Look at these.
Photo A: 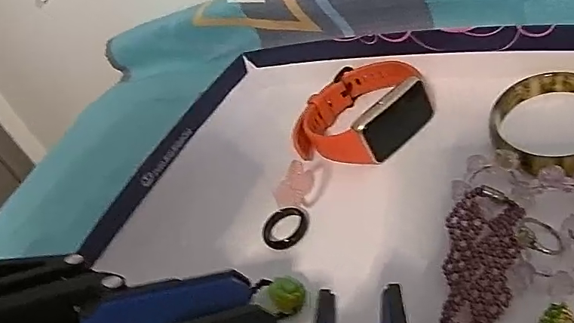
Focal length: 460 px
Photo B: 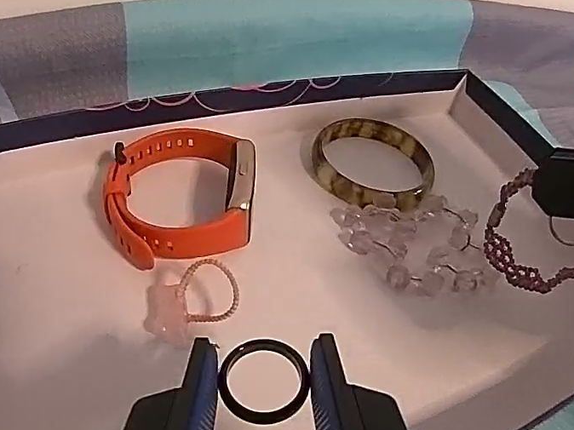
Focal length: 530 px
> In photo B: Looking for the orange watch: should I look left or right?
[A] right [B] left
B
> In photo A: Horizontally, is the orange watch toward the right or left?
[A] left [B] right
B
